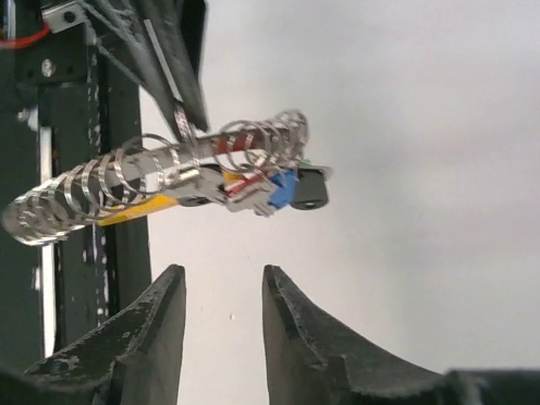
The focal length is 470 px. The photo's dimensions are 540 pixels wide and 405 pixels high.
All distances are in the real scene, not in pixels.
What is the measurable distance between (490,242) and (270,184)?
0.342 metres

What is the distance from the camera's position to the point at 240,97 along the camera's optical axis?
47.5 cm

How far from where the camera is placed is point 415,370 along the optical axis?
0.078m

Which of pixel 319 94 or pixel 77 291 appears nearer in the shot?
pixel 77 291

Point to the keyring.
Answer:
(145, 178)

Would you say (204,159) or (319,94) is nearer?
(204,159)

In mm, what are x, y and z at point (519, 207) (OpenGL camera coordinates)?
(239, -5, -471)

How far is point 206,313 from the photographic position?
419 millimetres

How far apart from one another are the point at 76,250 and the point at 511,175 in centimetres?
42.4

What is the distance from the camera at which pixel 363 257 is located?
44.5 centimetres

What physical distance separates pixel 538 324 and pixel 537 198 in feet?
0.395

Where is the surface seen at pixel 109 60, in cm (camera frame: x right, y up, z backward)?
(-16.8, 14.8, -48.0)

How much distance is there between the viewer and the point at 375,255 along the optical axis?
44.6 centimetres

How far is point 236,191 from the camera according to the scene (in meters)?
0.185

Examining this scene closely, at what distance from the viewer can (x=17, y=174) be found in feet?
1.408

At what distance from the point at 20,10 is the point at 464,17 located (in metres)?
0.463

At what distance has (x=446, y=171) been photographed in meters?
0.474

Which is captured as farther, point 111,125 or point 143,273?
point 111,125
